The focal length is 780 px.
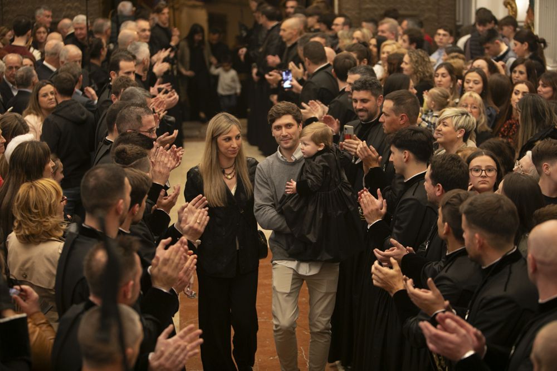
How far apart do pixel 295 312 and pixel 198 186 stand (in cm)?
113

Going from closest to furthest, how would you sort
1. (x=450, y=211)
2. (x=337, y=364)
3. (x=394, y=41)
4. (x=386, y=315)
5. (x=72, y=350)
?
(x=72, y=350) < (x=450, y=211) < (x=386, y=315) < (x=337, y=364) < (x=394, y=41)

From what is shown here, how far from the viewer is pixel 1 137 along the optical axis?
605cm

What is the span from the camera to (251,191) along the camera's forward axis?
18.4ft

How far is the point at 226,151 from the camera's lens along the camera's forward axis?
5520mm

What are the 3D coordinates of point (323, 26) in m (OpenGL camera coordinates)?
(0.79, 2.81, -13.80)

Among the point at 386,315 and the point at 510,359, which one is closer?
the point at 510,359

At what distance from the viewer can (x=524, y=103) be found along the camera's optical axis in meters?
6.73

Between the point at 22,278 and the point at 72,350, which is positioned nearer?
the point at 72,350

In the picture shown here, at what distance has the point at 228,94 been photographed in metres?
15.4

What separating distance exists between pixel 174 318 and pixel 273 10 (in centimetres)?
713

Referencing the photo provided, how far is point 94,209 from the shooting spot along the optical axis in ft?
12.6

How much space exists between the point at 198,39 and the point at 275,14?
3143mm

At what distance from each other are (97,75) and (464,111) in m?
5.88

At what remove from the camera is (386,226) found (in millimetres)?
5125

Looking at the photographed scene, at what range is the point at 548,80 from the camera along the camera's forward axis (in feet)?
26.5

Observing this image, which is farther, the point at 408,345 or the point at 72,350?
the point at 408,345

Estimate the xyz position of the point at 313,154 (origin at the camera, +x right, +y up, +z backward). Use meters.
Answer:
(0.25, 0.22, -5.50)

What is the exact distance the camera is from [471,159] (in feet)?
17.7

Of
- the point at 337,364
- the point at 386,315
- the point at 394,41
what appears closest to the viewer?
the point at 386,315

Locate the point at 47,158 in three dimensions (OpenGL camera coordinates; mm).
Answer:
(-1544, 182, -5203)

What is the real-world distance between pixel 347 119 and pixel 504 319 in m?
4.41

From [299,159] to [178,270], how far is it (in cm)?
188
